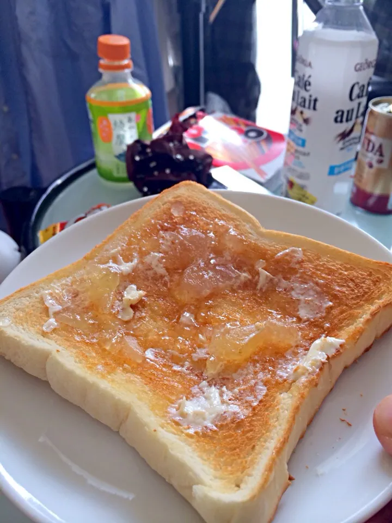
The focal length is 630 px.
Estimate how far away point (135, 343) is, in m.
0.48
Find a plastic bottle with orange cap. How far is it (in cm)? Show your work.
Location: (116, 108)
Edge pixels: (116, 181), (117, 35)
Apparent size = √((117 - 116)² + (181 - 35)²) = 146 px
Real size ≈ 15.5 cm
Distance from the camera = focal length · real size / apparent size = 630 · 15.5 / 146 = 66.9 cm
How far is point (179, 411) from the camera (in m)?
0.46
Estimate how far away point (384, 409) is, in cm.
42.9
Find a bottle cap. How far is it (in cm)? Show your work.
Location: (114, 51)
Edge pixels: (102, 34), (125, 68)
Apparent size = √((125 - 102)² + (68 - 34)²) = 41 px
Real size ≈ 4.1 cm
Distance from the camera = focal length · real size / apparent size = 630 · 4.1 / 41 = 63.0 cm
